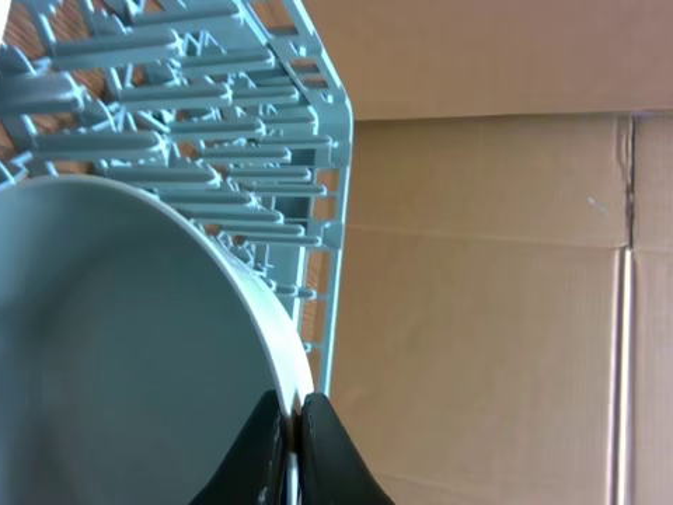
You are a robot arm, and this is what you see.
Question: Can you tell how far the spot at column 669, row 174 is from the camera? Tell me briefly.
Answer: 692 mm from the camera.

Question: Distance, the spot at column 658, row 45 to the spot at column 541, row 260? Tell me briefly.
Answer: Roughly 301 mm.

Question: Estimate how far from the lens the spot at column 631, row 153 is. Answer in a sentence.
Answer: I'd say 708 mm.

